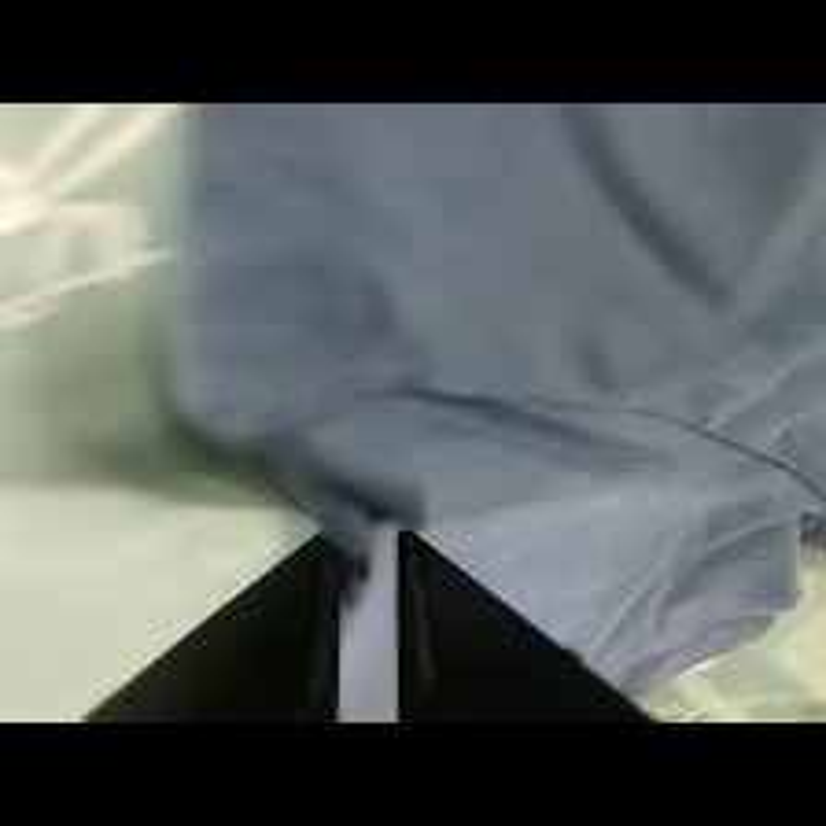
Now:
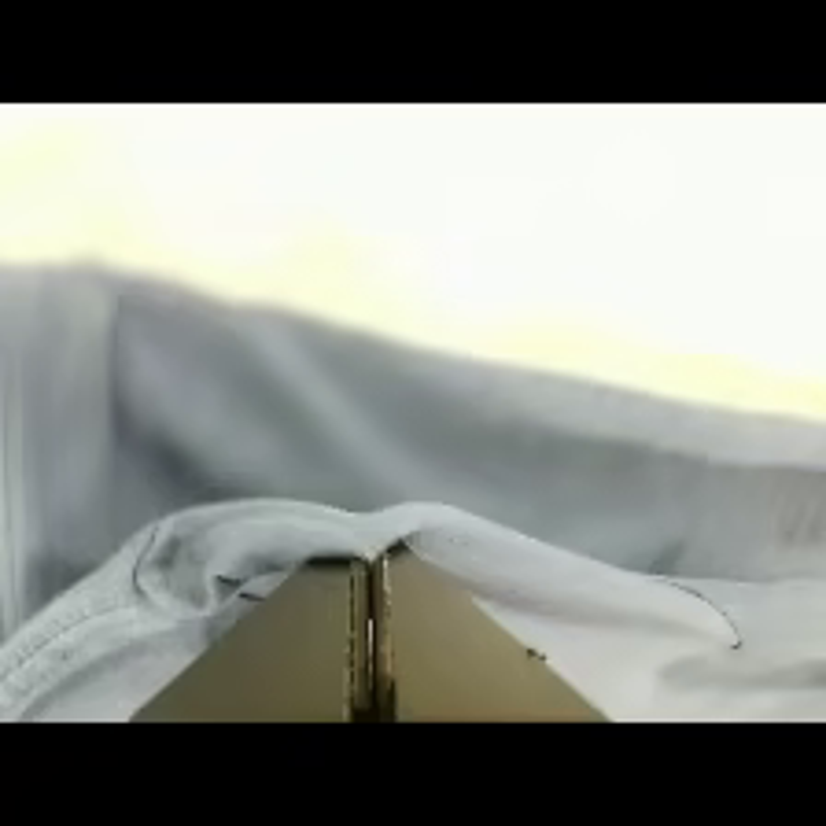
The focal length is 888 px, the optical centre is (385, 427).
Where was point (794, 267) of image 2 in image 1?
out of view
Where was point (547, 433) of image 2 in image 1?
out of view
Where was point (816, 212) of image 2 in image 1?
out of view
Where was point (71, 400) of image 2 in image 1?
out of view
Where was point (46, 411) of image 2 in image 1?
out of view
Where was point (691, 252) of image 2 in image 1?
out of view
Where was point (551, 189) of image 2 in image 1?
out of view
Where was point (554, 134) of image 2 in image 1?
out of view
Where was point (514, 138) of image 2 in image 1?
out of view
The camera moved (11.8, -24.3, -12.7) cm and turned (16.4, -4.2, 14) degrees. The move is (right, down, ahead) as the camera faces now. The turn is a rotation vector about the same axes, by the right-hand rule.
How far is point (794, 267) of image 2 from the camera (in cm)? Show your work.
In image 1: out of view, so can't triangulate
Estimated depth ≈ 31.8 cm
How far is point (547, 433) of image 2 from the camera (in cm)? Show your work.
In image 1: out of view, so can't triangulate
Estimated depth ≈ 27.7 cm
